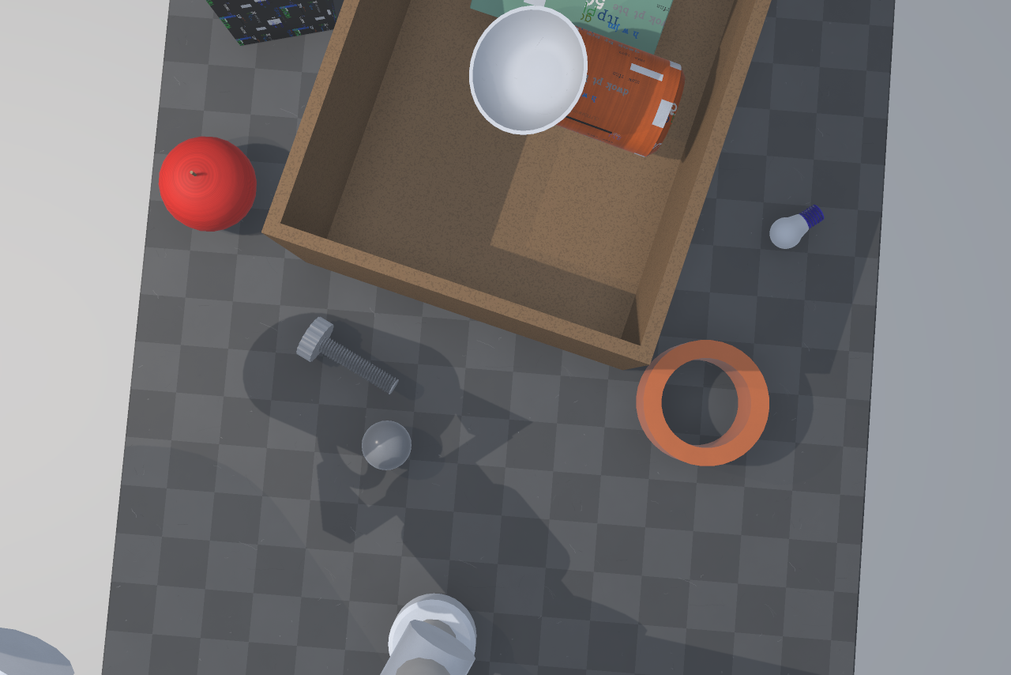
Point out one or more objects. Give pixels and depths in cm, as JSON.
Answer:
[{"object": "bowl", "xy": [528, 69], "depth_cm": 79.6}, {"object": "bulb", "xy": [794, 227], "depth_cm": 89.0}]

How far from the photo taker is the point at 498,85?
0.800m

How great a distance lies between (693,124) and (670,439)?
284 millimetres

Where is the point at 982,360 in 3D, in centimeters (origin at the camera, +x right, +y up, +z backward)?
(77.7, -3.7, -165.8)

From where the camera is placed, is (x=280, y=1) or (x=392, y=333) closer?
(x=280, y=1)

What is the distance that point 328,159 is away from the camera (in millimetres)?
822

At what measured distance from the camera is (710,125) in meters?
0.774

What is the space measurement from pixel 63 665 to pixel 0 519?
1227 mm

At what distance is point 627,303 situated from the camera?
910 millimetres

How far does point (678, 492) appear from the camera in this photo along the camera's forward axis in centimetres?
90.4

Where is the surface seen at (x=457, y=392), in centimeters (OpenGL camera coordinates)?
(-4.3, -4.9, -90.8)

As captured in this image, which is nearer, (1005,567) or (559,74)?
(559,74)

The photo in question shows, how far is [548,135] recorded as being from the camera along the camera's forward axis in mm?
918

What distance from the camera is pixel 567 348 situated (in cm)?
86.7

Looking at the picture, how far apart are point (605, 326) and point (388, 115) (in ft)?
0.896

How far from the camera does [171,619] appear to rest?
35.32 inches

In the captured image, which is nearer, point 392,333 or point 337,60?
point 337,60

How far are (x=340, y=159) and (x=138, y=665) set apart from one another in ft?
1.566
